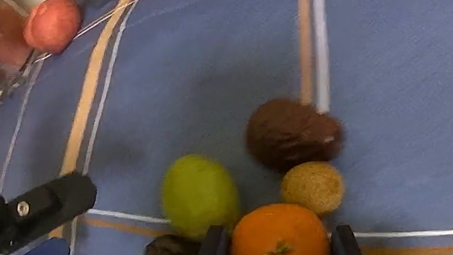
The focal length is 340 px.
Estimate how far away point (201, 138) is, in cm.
20.1
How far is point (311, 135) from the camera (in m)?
0.144
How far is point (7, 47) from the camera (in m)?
0.387
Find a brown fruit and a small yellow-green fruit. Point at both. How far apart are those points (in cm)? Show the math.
Brown fruit: pixel (288, 133), depth: about 14.6 cm
Small yellow-green fruit: pixel (316, 186), depth: about 13.8 cm
Gap across the image: about 2.4 cm
Depth gap = 14.6 - 13.8 = 0.8 cm
Straight-line distance = sqrt(gap across the image^2 + depth gap^2) = sqrt(2.4^2 + 0.8^2) = 2.5 cm
